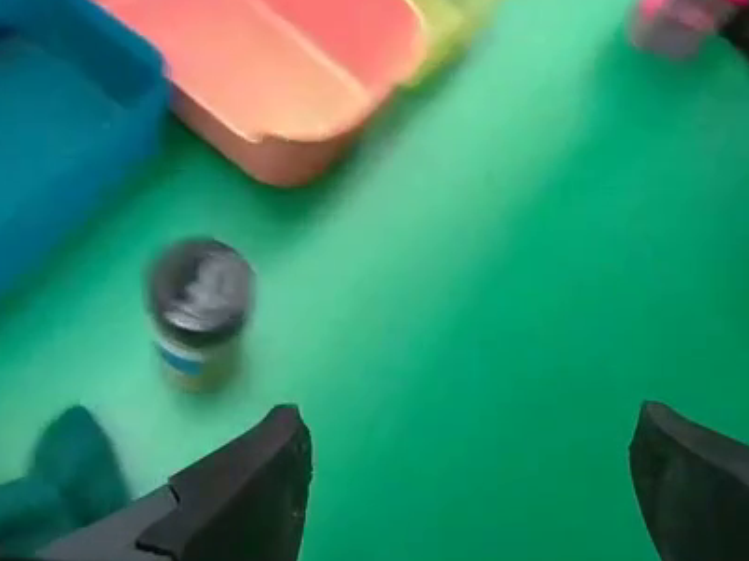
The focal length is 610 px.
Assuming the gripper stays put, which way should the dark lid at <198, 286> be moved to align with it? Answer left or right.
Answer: right
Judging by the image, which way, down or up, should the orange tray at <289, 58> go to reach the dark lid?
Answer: down
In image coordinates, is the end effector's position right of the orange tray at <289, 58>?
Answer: yes
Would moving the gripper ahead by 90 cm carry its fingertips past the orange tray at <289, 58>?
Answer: yes
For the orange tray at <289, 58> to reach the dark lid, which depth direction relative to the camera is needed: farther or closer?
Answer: closer
